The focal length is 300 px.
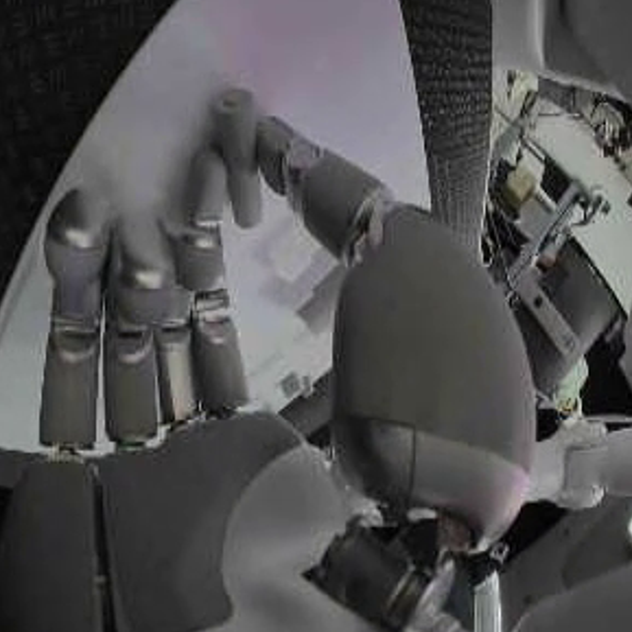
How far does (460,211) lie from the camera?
0.315 metres

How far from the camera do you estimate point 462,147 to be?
0.230 meters

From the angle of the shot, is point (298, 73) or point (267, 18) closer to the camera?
point (267, 18)

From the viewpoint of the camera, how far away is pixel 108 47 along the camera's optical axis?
2.31 inches

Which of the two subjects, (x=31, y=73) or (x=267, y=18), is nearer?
(x=31, y=73)

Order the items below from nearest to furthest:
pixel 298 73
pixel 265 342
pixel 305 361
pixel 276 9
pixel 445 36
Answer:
pixel 276 9 < pixel 298 73 < pixel 445 36 < pixel 265 342 < pixel 305 361

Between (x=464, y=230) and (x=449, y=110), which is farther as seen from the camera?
(x=464, y=230)

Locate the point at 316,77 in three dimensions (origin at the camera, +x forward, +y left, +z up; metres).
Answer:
(0.107, -0.003, 0.079)

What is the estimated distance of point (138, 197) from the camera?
98 millimetres

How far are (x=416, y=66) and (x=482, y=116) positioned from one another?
0.123 m

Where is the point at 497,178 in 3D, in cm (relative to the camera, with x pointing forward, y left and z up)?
(110.3, -79.9, 42.2)

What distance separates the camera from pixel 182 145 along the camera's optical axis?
0.312 feet

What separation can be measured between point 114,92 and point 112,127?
11 mm

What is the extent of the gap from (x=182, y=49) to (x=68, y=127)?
0.047 metres

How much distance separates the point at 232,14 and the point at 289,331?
0.661 feet

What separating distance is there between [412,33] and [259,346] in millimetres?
208

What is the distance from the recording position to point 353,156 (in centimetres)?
15.2

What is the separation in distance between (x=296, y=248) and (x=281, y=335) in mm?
94

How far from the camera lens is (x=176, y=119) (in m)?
0.086

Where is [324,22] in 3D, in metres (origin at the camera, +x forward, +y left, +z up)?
(0.092, -0.008, 0.090)

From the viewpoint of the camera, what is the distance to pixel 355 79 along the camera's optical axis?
119 millimetres

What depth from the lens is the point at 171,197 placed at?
108 mm

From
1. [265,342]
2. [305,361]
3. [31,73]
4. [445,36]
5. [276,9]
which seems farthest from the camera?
[305,361]
